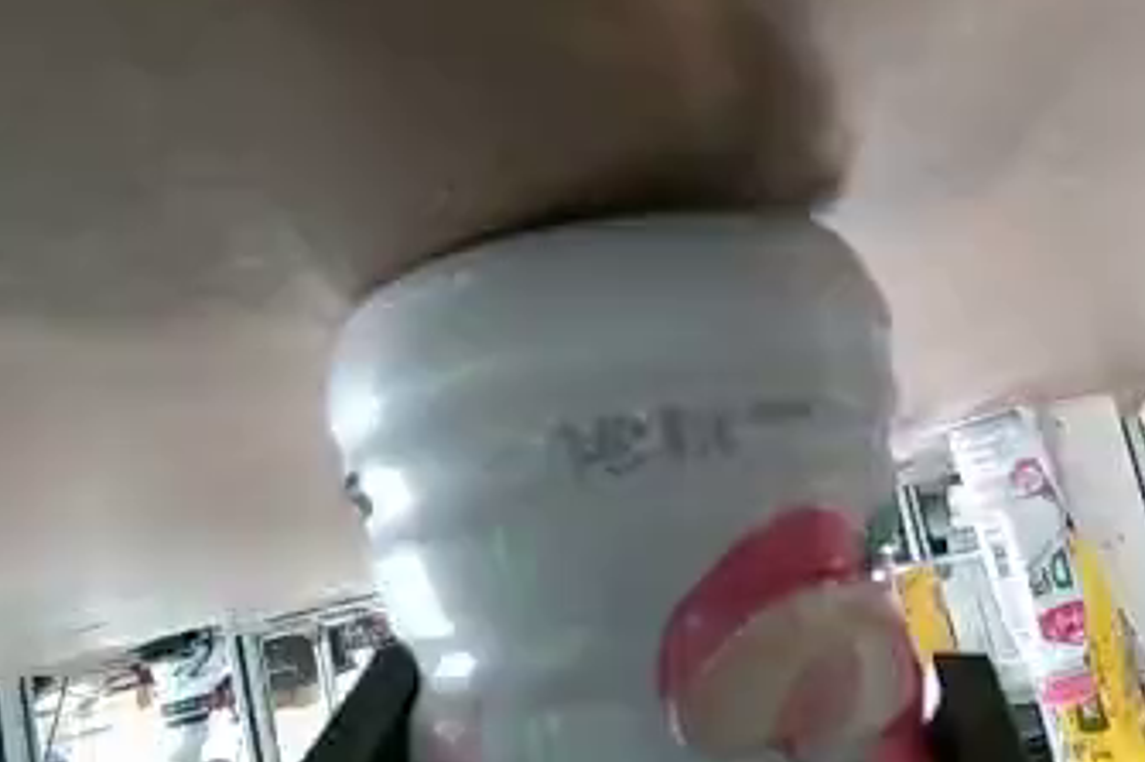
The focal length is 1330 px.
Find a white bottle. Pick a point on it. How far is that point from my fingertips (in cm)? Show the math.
Where the fingertips would meet: pixel (691, 702), depth: about 15.6 cm
White bottle: pixel (606, 432), depth: about 11.3 cm
Forward = object depth - fingertip depth = 11.3 - 15.6 = -4.3 cm
Right of the fingertips: about -0.5 cm
Down from the fingertips: about -3.7 cm
Distance = sqrt(forward^2 + right^2 + down^2) = sqrt((-4.3)^2 + (-0.5)^2 + (-3.7)^2) = 5.7 cm
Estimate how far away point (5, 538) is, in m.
0.26
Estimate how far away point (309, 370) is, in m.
0.17
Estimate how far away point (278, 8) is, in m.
0.07
